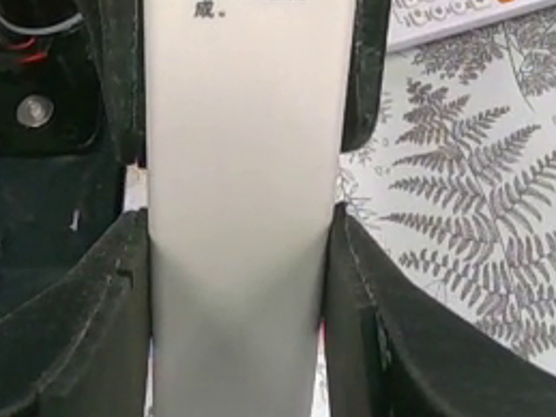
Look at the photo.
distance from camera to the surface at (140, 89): 12.6 centimetres
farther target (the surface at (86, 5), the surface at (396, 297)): the surface at (86, 5)
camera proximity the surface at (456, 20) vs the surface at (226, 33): the surface at (226, 33)
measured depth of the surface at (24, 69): 46.0 centimetres
